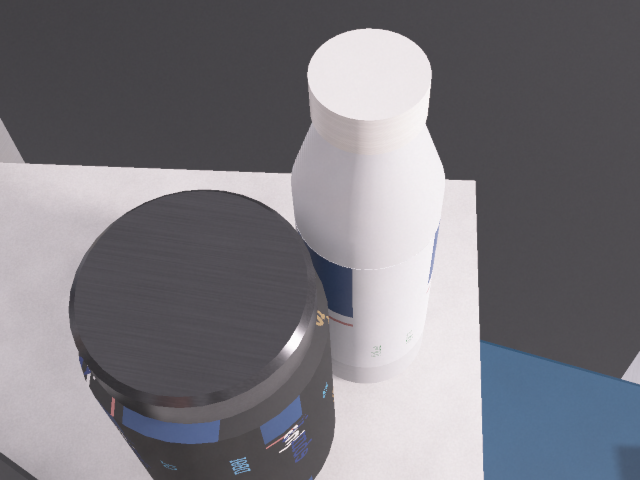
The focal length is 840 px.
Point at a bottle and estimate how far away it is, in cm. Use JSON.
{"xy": [370, 198], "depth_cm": 21.9}
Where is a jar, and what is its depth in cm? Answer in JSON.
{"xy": [208, 339], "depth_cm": 20.8}
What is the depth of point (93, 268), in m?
0.220
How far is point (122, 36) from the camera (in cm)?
73.7
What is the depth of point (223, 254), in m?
0.221
